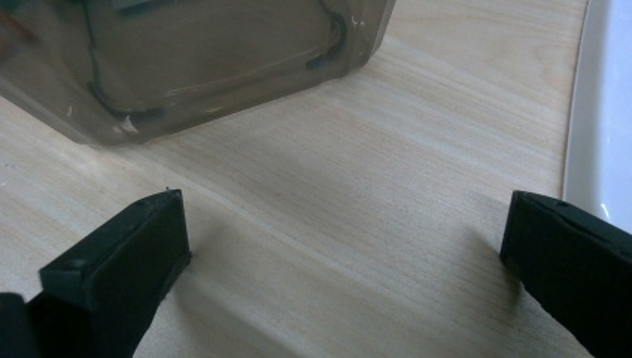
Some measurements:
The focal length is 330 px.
Need depth of pixel (155, 322) from the camera.
Answer:
9.0 cm
Tell me the distance from the camera to pixel (155, 294).
Answer:
7.0 cm
Given 10 cm, is pixel (137, 324) nearer the camera than that?
Answer:
Yes
What's the z-distance of pixel (562, 18) from the camera?
Answer:
14.6 cm
How far are pixel (567, 242) and pixel (345, 46) from each other?
Answer:
10.5 cm
How far off is pixel (567, 242) from whoever took this picture?
Answer:
6.6 cm
Distance of pixel (546, 225) relative to pixel (562, 18)?
Answer:
12.8 cm
Pixel (345, 46) — depth?
Answer:
13.5 cm
